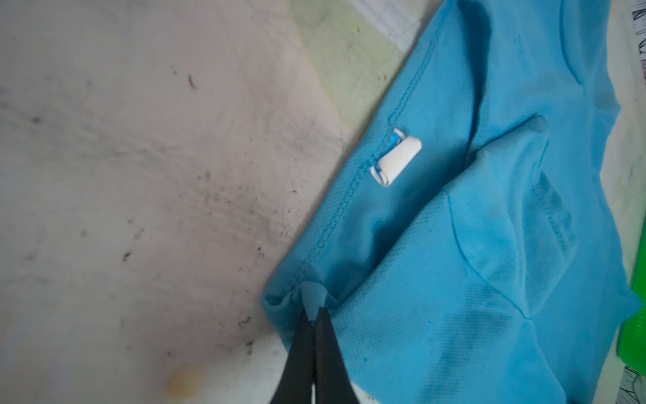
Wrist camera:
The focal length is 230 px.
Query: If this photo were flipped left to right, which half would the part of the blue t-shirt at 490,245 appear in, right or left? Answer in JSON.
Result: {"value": "left"}
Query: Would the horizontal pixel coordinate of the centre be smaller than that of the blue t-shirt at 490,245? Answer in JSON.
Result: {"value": "yes"}
